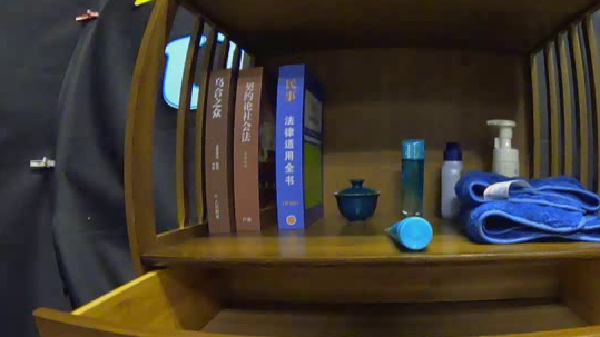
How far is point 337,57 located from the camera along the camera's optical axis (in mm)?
699

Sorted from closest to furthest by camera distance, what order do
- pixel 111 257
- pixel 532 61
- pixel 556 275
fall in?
pixel 556 275
pixel 532 61
pixel 111 257

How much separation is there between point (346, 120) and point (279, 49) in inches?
8.76

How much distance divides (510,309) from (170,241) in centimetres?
44.3

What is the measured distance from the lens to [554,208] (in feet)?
1.00

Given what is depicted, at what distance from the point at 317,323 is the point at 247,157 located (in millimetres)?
279

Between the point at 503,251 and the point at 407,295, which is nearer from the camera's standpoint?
the point at 503,251

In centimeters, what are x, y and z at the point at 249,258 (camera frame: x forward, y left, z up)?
(33.8, 5.1, -9.4)

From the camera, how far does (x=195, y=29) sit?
49.5 centimetres

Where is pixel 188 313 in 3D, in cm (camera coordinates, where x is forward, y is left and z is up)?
(40.1, 14.8, -18.5)

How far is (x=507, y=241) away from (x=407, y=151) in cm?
26.1

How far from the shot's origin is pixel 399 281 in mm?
447

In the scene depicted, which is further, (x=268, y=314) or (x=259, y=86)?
(x=259, y=86)

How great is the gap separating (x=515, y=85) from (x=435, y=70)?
16.1 cm

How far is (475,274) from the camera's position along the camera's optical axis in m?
0.42

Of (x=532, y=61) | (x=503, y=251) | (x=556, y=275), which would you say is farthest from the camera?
(x=532, y=61)

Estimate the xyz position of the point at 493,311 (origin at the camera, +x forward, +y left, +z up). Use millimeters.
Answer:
(369, -234, -201)

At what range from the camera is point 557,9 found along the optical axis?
38.8cm

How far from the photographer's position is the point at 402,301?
0.44 meters

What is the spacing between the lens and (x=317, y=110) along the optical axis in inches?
24.97

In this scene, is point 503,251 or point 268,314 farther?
point 268,314

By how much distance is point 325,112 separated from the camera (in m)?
0.69

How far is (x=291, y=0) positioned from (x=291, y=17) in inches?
2.37
